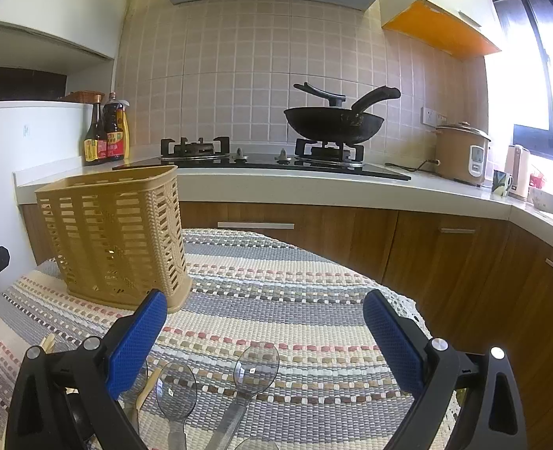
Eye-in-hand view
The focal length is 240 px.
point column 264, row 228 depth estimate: 45.8 centimeters
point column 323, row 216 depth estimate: 46.3 centimeters
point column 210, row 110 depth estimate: 90.5 centimeters
